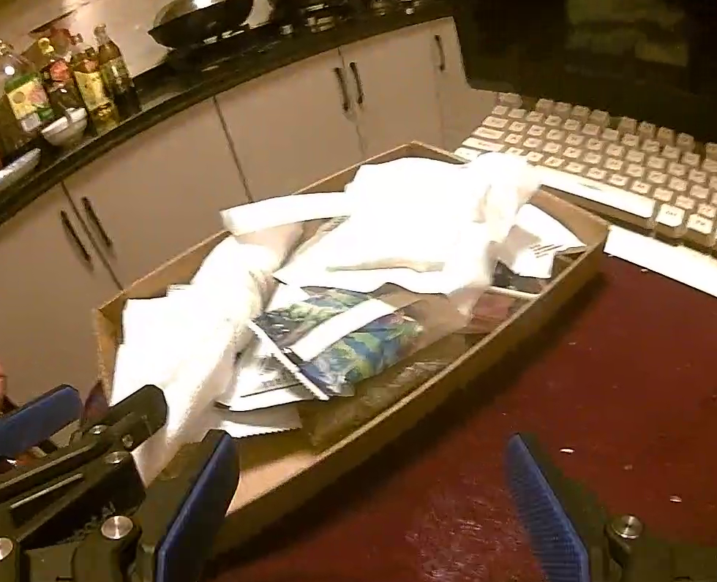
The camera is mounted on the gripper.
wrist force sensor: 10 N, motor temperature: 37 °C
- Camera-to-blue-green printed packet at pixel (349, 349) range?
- Roughly 18.5cm.
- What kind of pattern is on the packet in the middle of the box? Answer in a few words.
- Blotchy blue and green
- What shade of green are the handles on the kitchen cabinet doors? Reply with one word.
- Black
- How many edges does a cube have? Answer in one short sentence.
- A cube has twelve edges.
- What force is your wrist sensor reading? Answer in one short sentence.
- My wrist force sensor reads 10 N.
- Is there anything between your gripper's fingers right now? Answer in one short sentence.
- No, my gripper is open and isn't holding anything.
